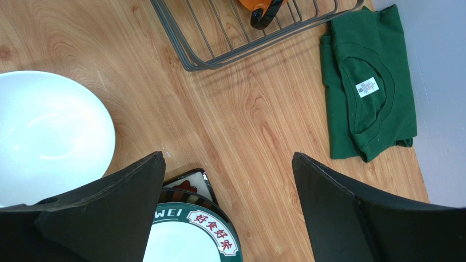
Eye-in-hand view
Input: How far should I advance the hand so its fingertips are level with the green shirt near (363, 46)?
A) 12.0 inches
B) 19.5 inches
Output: A) 12.0 inches
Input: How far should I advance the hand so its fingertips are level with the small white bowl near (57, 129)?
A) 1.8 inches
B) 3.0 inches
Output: B) 3.0 inches
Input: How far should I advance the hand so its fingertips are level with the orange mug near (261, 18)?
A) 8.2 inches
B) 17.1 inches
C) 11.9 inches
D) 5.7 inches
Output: A) 8.2 inches
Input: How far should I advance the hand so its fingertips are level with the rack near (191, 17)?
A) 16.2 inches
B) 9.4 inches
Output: B) 9.4 inches
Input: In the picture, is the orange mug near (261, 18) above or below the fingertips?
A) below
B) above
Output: B) above
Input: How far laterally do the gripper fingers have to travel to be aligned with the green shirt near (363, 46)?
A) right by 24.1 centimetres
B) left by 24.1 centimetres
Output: A) right by 24.1 centimetres
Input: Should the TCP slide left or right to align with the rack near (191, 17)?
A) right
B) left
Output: B) left
